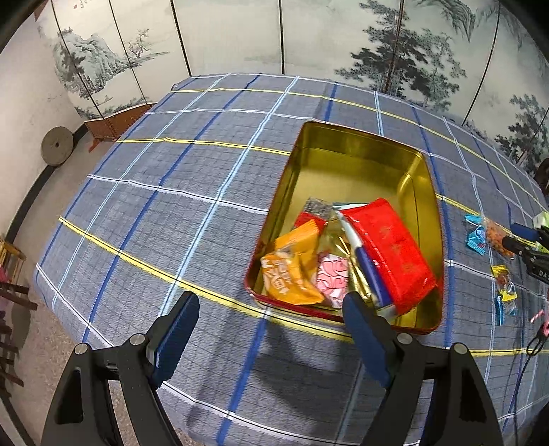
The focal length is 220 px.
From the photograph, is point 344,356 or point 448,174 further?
point 448,174

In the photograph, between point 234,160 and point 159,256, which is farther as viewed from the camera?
point 234,160

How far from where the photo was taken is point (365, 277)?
0.579ft

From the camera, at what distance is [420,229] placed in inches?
8.85

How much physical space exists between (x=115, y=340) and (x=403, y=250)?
311 mm

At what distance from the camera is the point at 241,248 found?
0.745ft

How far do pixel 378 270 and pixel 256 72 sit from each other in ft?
3.58

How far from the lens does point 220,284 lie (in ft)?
0.68

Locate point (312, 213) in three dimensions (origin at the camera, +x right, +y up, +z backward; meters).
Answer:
(0.036, 0.009, -0.204)

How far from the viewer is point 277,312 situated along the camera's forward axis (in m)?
0.19

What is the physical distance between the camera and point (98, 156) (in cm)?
143.1

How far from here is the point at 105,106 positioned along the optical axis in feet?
3.68

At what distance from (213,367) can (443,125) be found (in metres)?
0.65

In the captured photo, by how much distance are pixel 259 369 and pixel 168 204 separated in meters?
0.23

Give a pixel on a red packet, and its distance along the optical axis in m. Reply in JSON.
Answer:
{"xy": [389, 250], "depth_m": 0.166}

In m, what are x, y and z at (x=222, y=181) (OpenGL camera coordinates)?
(-0.069, 0.056, -0.281)

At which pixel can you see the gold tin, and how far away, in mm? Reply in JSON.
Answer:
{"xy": [419, 194], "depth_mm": 243}

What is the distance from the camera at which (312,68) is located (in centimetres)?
81.5

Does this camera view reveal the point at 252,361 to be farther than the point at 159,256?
No
